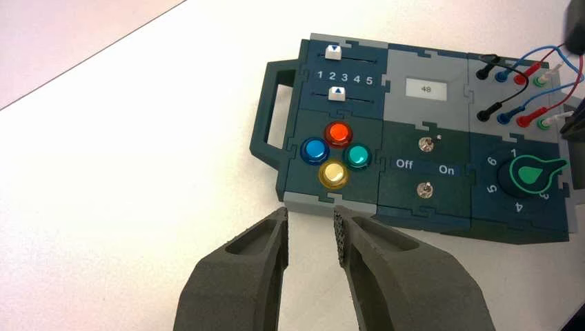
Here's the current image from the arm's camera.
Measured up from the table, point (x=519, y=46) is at 0.0 centimeters.
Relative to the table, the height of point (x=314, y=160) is 9.0 centimeters.
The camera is 40.1 centimeters above the table.
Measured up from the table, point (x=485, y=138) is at 8.6 centimeters.
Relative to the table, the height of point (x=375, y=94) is 8.6 centimeters.
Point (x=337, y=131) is 9.4 centimeters above the table.
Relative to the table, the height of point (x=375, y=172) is 8.6 centimeters.
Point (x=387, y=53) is 8.6 centimeters above the table.
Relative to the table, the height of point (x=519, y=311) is 0.0 centimeters.
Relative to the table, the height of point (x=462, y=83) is 8.6 centimeters.
